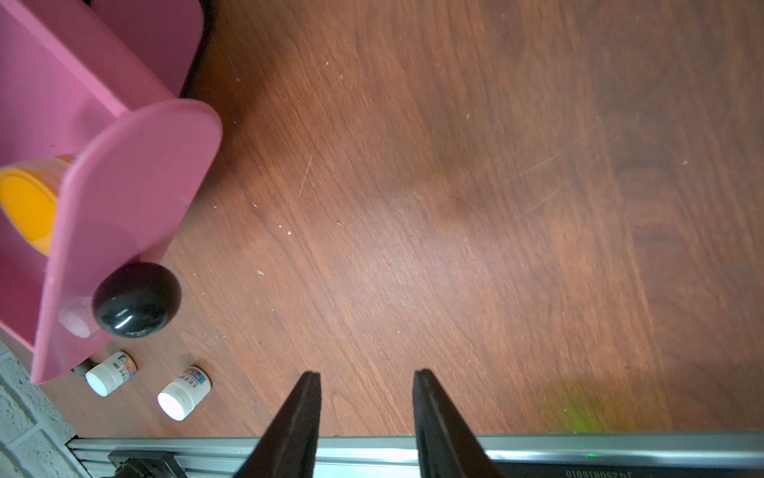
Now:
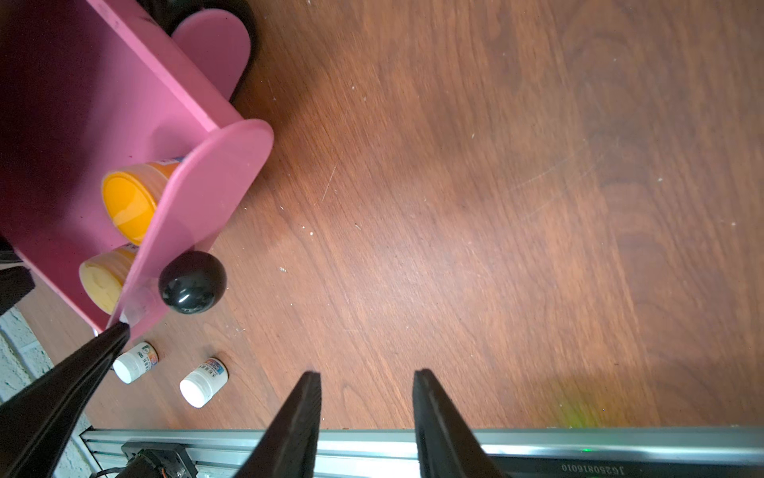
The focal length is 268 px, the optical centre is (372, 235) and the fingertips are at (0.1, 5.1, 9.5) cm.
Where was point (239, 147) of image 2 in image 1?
[168, 134]
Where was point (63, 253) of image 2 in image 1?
out of view
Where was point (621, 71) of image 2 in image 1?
[644, 33]
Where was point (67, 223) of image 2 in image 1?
out of view
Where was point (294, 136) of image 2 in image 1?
[262, 122]
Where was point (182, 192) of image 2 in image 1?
[88, 194]
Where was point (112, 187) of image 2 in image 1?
[9, 189]
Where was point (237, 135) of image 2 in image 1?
[159, 120]
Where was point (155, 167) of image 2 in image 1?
[68, 162]
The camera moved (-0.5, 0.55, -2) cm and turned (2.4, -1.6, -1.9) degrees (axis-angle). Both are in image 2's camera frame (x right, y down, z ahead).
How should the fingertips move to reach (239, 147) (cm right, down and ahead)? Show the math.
Same point in image 1: (168, 134)
Lens distortion: small
With the camera's turn undone = (168, 134) rotated by (-2.4, 1.6, 1.9) degrees = (186, 142)
Parallax in x = 186 - 239 = -53 px
Pixels from centre = 186 - 372 = -186 px
Depth = (focal length * move right - pixels from centre * move ahead) / parallax = (268 * (-0.5) - (-186) * (-2)) / (-53) = (-134 - 372) / (-53) = -506 / (-53) = 9.5 cm
Right of the camera ~ -4.7 cm
Down from the camera ~ -2.9 cm
From the fingertips = (right, down, depth) - fingertips = (-4.7, -2.9, 9.5) - (0.1, 5.1, 9.5) = (-4.8, -8.0, 0.0) cm
Between the fingers? no
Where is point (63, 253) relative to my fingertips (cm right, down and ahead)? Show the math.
Same point in image 1: out of view, so can't triangulate
Depth by eye ~ 17.6 cm
Right of the camera = (x - centre x) * depth / focal length = (63 - 372) * 17.6 / 268 = -20.3 cm
Down from the camera = (y - centre y) * depth / focal length = (253 - 235) * 17.6 / 268 = 1.2 cm
From the fingertips = (right, down, depth) - fingertips = (-20.3, 1.2, 17.6) - (0.1, 5.1, 9.5) = (-20.4, -3.9, 8.1) cm
Between the fingers? no
